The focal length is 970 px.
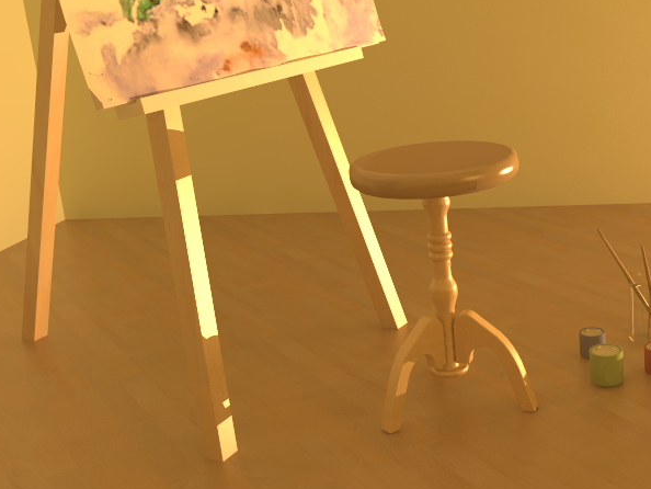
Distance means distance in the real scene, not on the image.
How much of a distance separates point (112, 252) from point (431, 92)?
4.36 feet

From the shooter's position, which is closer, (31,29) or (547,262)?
(547,262)

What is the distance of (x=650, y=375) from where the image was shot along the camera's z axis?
2.13 m

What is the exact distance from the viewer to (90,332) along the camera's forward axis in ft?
9.31

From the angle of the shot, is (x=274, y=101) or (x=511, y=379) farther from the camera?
(x=274, y=101)

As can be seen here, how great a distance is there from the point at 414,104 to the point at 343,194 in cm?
129

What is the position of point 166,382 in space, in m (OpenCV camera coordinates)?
(-0.39, 0.34, 2.42)

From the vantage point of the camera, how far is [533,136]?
3556mm

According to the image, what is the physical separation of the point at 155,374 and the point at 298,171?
1.57 m

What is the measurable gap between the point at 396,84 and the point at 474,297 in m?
1.19

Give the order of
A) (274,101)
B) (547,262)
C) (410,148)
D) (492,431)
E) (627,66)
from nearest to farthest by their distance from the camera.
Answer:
(492,431)
(410,148)
(547,262)
(627,66)
(274,101)

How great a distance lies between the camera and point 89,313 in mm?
3013

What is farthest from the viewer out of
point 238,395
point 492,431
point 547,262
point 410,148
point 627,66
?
point 627,66

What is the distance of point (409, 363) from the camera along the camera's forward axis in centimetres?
201

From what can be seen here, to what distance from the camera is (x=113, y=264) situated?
350 cm

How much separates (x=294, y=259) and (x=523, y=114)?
3.33 feet

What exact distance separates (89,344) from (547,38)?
1899 mm

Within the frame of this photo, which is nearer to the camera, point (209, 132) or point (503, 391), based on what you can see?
point (503, 391)

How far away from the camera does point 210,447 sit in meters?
2.01

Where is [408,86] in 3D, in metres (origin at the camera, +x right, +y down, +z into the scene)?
(0.31, -0.60, 3.65)

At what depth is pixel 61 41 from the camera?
2456mm

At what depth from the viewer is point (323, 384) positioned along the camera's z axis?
2299mm

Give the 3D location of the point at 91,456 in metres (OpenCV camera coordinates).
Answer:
(-0.49, 0.45, 2.09)
